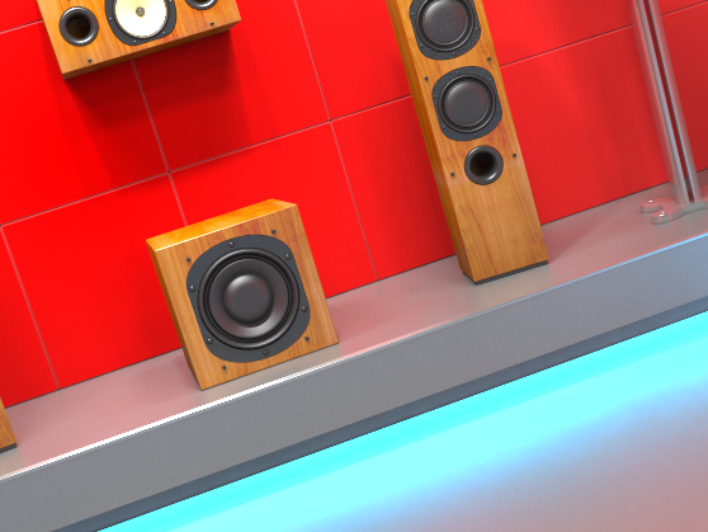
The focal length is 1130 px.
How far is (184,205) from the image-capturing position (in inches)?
128

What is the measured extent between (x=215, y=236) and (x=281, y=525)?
0.71 metres

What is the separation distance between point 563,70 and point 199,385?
5.11 feet

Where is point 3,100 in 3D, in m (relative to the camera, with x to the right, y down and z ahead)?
(-0.97, -0.46, 3.12)

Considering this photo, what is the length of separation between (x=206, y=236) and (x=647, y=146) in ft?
5.23

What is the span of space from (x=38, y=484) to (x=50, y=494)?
0.03 metres

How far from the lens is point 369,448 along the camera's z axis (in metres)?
2.72

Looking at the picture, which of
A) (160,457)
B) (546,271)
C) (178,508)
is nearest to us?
(160,457)

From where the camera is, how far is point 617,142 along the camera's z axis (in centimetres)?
356

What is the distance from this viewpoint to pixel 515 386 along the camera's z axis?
286cm

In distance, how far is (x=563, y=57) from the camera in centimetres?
350

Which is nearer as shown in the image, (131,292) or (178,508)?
(178,508)

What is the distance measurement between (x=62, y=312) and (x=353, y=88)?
1071mm

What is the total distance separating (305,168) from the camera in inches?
131

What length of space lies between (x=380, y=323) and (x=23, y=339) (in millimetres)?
1068

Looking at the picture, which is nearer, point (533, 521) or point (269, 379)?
point (533, 521)

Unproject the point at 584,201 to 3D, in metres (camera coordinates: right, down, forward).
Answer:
(0.72, -0.20, 3.56)

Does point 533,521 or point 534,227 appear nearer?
point 533,521

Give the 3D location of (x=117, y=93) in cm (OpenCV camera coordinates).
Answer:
(-67, -49, 319)

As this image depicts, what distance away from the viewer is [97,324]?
323 cm

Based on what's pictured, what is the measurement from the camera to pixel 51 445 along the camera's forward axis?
8.59 ft

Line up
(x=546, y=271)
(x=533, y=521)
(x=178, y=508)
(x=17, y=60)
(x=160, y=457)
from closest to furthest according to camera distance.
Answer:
(x=533, y=521)
(x=160, y=457)
(x=178, y=508)
(x=546, y=271)
(x=17, y=60)

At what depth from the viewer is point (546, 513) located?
6.82 feet
